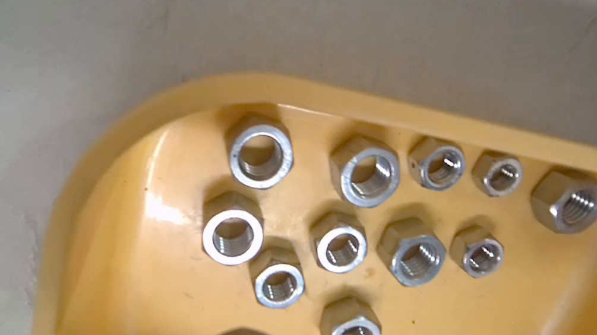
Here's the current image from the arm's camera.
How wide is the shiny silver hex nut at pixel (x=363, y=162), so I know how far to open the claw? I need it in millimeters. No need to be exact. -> 27 mm
